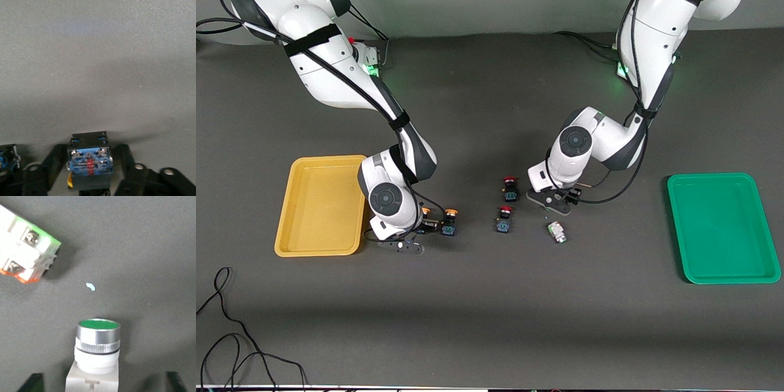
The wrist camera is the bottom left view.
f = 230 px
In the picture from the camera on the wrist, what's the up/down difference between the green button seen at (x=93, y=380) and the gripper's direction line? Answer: Up 1.9 cm.
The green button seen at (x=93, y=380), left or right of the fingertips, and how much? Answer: Left 0.5 cm.
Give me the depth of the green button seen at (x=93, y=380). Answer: Roughly 13.5 cm.
